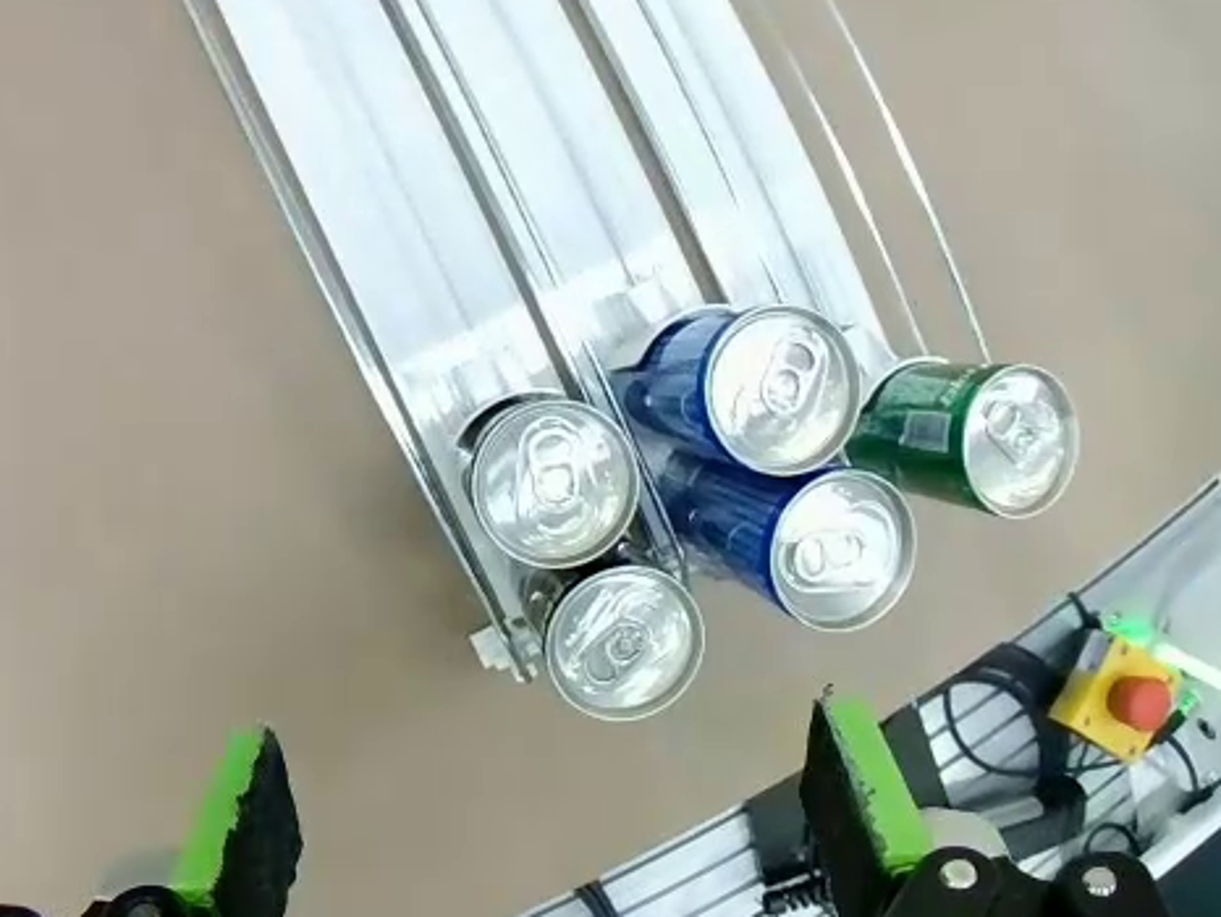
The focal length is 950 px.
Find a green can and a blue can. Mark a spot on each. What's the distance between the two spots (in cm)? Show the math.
Green can: at (976, 436), depth ~ 28.0 cm
Blue can: at (824, 543), depth ~ 27.9 cm
Gap in the image plane ~ 6.5 cm
Depth gap = 28.0 - 27.9 = 0.1 cm
Total distance = sqrt(gap in the image plane**2 + depth gap**2) = sqrt(6.5**2 + 0.1**2) = 6.5 cm
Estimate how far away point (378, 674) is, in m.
0.418
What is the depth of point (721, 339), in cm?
27.1
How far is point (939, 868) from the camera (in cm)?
9.2
